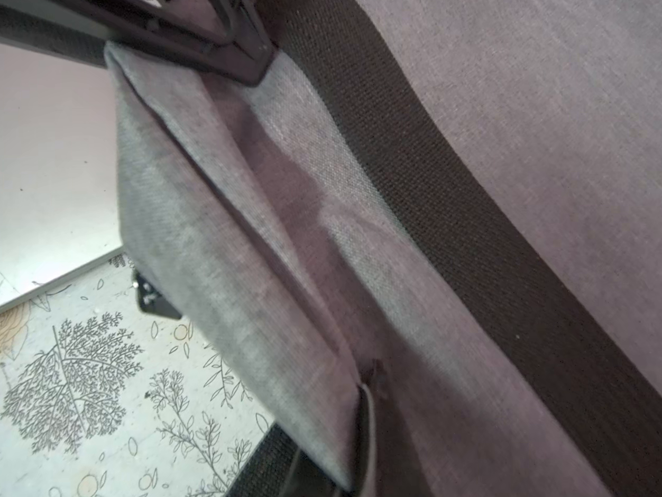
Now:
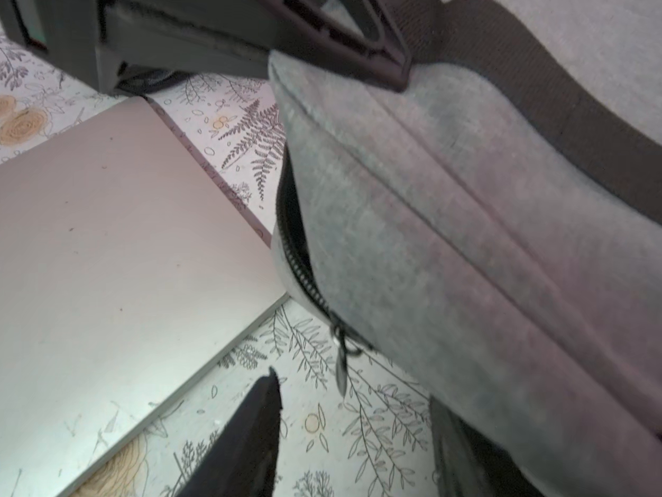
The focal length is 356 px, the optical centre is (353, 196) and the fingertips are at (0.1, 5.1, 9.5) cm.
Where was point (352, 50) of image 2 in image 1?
[189, 44]
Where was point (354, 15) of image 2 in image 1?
[211, 0]
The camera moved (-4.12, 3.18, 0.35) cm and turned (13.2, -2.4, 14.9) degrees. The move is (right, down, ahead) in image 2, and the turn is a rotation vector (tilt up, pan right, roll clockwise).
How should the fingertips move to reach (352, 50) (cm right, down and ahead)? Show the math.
Same point in image 1: (189, 44)
Lens distortion: small
Without the rotation = (189, 44) rotated by (-13.2, 2.4, -14.9) degrees = (194, 176)
Shift in x = 194 - 352 = -158 px
Pixels from centre = 194 - 353 = -159 px
Depth = (focal length * move right - pixels from centre * move ahead) / shift = (356 * (-4.12) - (-159) * 0.35) / (-158) = (-1466.72 - (-55.65)) / (-158) = -1411.07 / (-158) = 8.9 cm
Right of the camera ≈ 0.0 cm
Down from the camera ≈ -3.4 cm
From the fingertips = (right, down, depth) - fingertips = (0.0, -3.4, 8.9) - (0.1, 5.1, 9.5) = (-0.1, -8.5, -0.6) cm
Between the fingers? no
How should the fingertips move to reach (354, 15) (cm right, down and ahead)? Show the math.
Same point in image 1: (211, 0)
Lens distortion: small
Without the rotation = (211, 0) rotated by (-13.2, 2.4, -14.9) degrees = (207, 134)
Shift in x = 207 - 354 = -147 px
Pixels from centre = 207 - 353 = -146 px
Depth = (focal length * move right - pixels from centre * move ahead) / shift = (356 * (-4.12) - (-146) * 0.35) / (-147) = (-1466.72 - (-51.1)) / (-147) = -1415.62 / (-147) = 9.6 cm
Right of the camera ≈ 0.0 cm
Down from the camera ≈ -4.6 cm
From the fingertips = (right, down, depth) - fingertips = (0.0, -4.6, 9.6) - (0.1, 5.1, 9.5) = (-0.1, -9.7, 0.1) cm
Between the fingers? no
